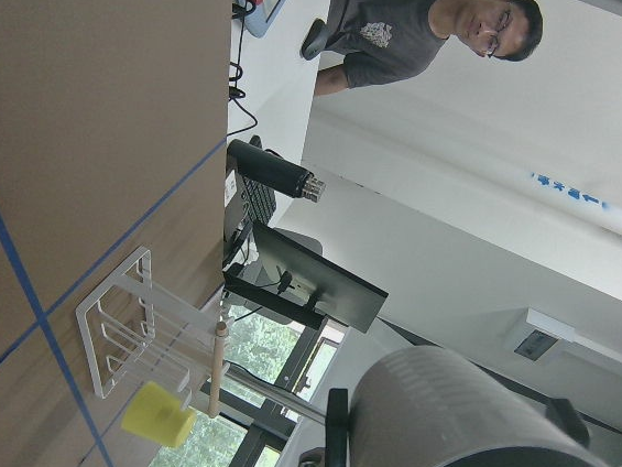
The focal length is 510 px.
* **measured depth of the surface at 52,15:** 41.7 cm.
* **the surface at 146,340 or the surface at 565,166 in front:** The surface at 146,340.
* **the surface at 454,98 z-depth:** 269.8 cm.
